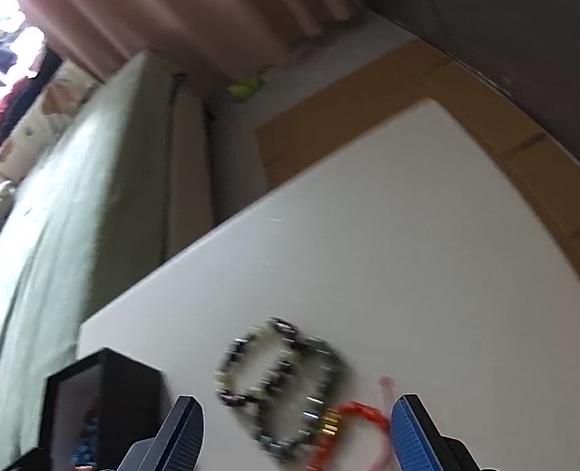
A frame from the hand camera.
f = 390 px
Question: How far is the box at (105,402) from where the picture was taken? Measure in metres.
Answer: approximately 0.225 metres

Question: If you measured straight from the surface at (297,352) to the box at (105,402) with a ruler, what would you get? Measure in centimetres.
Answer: approximately 13.5 centimetres

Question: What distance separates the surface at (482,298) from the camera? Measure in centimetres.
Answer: approximately 18.2 centimetres

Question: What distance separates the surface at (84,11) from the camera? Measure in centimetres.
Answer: approximately 120.4 centimetres

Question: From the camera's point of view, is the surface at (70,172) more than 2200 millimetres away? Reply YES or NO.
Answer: NO

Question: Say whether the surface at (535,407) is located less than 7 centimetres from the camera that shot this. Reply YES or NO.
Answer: NO

